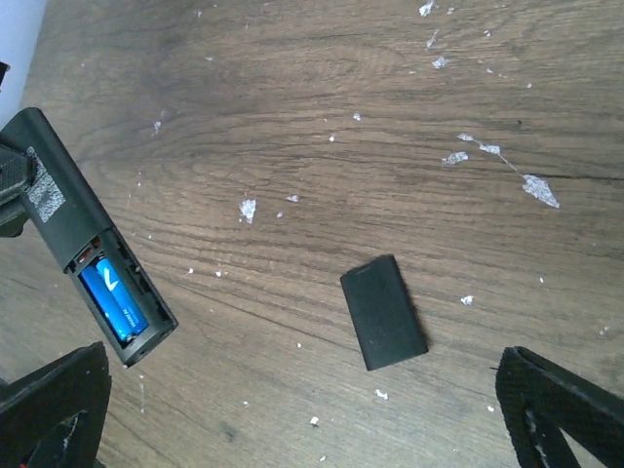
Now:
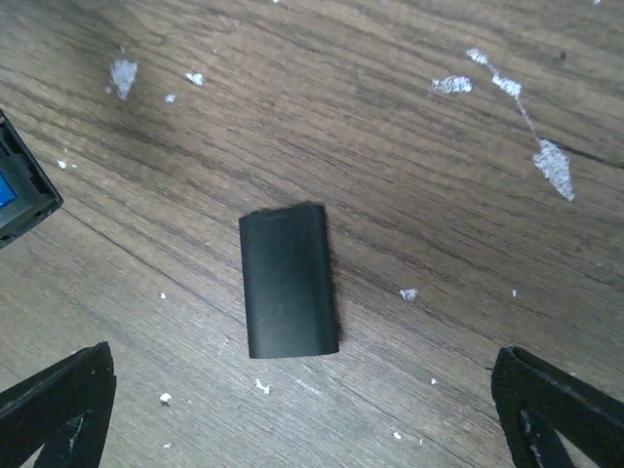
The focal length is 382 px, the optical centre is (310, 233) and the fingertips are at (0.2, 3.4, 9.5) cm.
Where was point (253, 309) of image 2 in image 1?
[362, 336]
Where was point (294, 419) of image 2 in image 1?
[411, 415]
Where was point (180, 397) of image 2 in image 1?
[325, 417]
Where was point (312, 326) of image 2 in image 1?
[404, 336]
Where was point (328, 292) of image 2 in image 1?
[410, 312]
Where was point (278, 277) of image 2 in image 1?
[373, 310]
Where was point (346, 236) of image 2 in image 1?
[413, 271]
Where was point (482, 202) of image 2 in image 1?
[498, 225]
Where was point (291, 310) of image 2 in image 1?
[388, 329]
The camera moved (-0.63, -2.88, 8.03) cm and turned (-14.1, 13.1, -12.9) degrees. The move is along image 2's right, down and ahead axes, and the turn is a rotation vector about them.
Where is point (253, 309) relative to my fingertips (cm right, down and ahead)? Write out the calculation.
Match in image 1: (362, 336)
Lens distortion: small
Corrected for the turn = (362, 336) rotated by (14.1, -13.1, 12.9) degrees = (261, 239)
Shift in y = 239 - 309 = -70 px
Pixels from centre = 239 - 233 = 6 px
Depth = (focal length · move down - pixels from centre · move ahead) / shift = (382 · (-2.88) - 6 · 8.03) / (-70) = (-1100.16 - 48.18) / (-70) = -1148.34 / (-70) = 16.4 cm
Right of the camera = (x - centre x) · depth / focal length = (253 - 310) · 16.4 / 382 = -2.4 cm
Down from the camera = (y - centre y) · depth / focal length = (309 - 233) · 16.4 / 382 = 3.3 cm
Offset = (right, down, depth) - fingertips = (-2.4, 3.3, 16.4) - (0.2, 3.4, 9.5) = (-2.6, -0.1, 6.9) cm
If I closed now, would that point be between the fingertips? no
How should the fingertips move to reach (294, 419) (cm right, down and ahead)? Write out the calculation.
Match in image 1: (411, 415)
Lens distortion: small
Corrected for the turn = (411, 415) rotated by (14.1, -13.1, 12.9) degrees = (289, 314)
Shift in y = 314 - 419 = -105 px
Pixels from centre = 314 - 233 = 81 px
Depth = (focal length · move down - pixels from centre · move ahead) / shift = (382 · (-2.88) - 81 · 8.03) / (-105) = (-1100.16 - 650.43) / (-105) = -1750.59 / (-105) = 16.7 cm
Right of the camera = (x - centre x) · depth / focal length = (294 - 310) · 16.7 / 382 = -0.7 cm
Down from the camera = (y - centre y) · depth / focal length = (419 - 233) · 16.7 / 382 = 8.1 cm
Offset = (right, down, depth) - fingertips = (-0.7, 8.1, 16.7) - (0.2, 3.4, 9.5) = (-0.9, 4.7, 7.2) cm
If I closed now, would that point be between the fingertips? no
